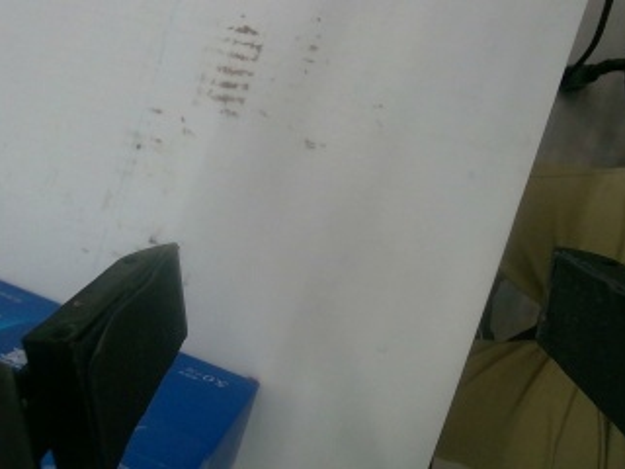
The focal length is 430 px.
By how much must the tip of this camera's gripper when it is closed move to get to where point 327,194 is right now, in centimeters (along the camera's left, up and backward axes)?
(0.0, 3.8, -21.2)

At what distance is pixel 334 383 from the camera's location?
12.65 inches

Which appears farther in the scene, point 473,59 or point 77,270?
point 77,270

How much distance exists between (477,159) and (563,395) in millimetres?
284

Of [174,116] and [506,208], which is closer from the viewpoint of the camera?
[506,208]

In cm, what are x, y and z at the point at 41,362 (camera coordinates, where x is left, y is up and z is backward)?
(3.9, -1.8, -6.1)

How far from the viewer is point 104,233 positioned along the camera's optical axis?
1.120ft

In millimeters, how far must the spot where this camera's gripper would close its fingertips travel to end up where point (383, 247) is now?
211

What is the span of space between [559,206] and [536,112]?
0.533ft

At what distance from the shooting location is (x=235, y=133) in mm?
333

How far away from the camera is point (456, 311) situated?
1.032 feet

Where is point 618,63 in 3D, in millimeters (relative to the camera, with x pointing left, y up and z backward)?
(-638, 357, -867)

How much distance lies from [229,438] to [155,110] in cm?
25.0

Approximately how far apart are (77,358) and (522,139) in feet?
1.077

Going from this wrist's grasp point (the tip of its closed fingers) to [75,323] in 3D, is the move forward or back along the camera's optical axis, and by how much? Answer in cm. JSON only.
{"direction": "back", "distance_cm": 4.8}

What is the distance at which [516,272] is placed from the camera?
0.476m

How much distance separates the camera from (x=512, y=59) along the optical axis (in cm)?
31.4

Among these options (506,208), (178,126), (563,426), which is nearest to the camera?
(506,208)

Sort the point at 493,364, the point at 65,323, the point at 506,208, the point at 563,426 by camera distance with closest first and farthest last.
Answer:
1. the point at 65,323
2. the point at 506,208
3. the point at 563,426
4. the point at 493,364

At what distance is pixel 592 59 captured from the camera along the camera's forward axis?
95.5 centimetres

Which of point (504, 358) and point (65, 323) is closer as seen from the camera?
point (65, 323)

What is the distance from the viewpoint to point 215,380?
305mm

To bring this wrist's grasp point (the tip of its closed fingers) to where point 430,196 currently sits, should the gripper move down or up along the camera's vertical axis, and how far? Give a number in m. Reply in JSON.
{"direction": "up", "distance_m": 0.036}

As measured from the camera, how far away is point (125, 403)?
7.3 cm

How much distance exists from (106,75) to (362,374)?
1.026ft

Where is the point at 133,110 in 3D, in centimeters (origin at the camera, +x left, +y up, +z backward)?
(14.4, 10.0, -34.2)

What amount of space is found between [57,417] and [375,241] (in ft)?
0.894
